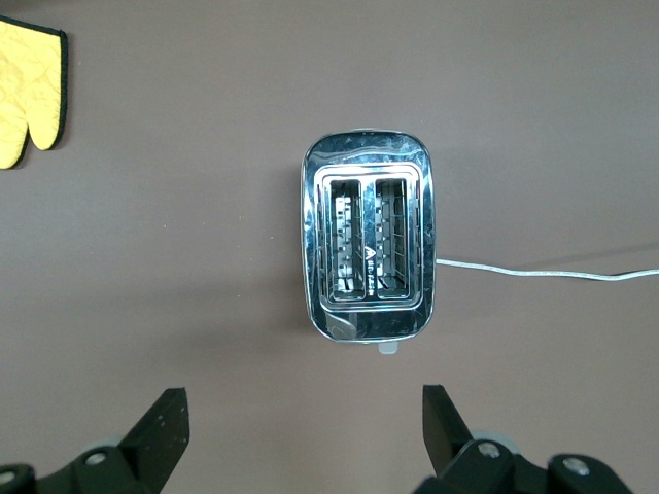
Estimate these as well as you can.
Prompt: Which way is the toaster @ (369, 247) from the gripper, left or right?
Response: Right

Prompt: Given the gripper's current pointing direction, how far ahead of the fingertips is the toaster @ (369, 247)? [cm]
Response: 30.3cm

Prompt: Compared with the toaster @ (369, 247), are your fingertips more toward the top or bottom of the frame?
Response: Bottom

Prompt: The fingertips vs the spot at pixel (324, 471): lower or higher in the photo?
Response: Higher

